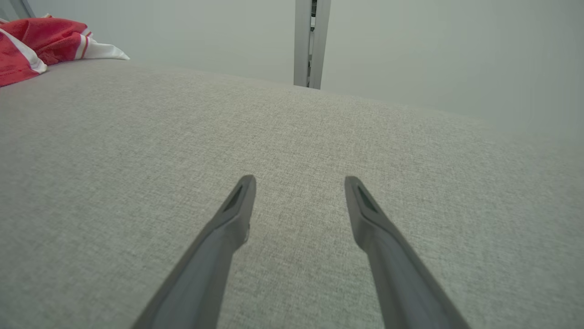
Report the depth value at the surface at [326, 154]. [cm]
18.6
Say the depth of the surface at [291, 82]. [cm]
62.9
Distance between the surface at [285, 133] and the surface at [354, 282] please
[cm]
13.3
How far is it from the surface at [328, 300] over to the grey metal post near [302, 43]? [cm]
58.3
